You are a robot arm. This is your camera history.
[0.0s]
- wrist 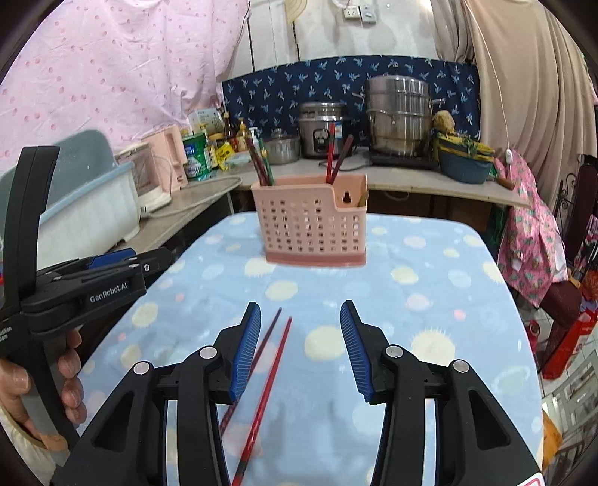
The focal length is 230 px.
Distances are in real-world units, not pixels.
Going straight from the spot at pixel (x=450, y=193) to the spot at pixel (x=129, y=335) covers 88 cm.
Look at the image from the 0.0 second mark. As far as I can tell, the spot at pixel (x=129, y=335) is 30 cm from the camera.
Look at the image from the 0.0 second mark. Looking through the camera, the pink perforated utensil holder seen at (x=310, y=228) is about 37 cm away.
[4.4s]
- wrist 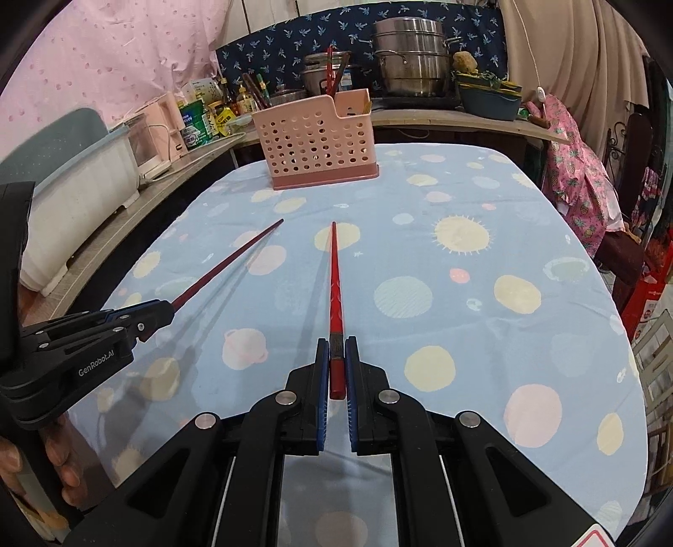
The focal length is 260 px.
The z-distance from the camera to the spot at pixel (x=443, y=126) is 63 cm.
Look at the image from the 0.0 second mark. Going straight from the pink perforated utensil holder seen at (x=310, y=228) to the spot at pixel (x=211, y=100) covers 121 cm.
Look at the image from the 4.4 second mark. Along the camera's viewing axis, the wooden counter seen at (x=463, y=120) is 58 cm out.
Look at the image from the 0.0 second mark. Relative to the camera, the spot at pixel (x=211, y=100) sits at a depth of 107 cm.
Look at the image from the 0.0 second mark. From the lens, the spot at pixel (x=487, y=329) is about 23 cm away.
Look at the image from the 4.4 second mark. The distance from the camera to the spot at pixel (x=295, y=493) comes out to 12 cm.
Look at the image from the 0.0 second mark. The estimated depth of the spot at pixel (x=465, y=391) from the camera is 5 cm.
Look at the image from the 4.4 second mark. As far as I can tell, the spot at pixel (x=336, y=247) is 27 cm from the camera.
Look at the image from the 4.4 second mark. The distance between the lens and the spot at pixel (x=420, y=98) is 71 cm.
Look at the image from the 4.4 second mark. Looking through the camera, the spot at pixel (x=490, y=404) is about 13 cm away.
